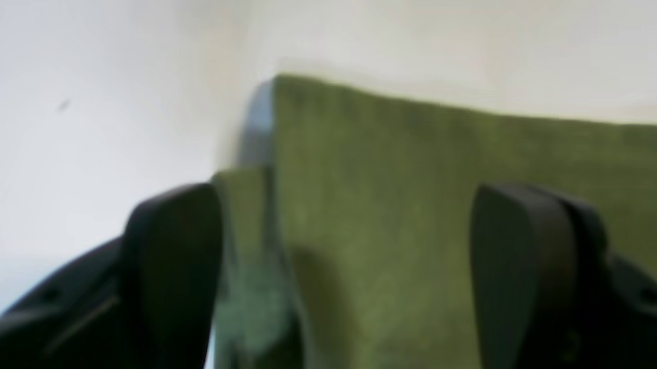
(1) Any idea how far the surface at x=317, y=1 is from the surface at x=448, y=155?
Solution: 6.7 centimeters
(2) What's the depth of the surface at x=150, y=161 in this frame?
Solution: 16.1 centimeters
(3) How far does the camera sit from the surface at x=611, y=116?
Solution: 18.7 centimeters
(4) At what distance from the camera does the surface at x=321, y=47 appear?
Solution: 17.4 centimeters
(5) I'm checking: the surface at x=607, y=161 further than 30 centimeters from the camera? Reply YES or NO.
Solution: NO
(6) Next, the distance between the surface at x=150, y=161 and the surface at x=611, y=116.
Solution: 16.3 centimeters
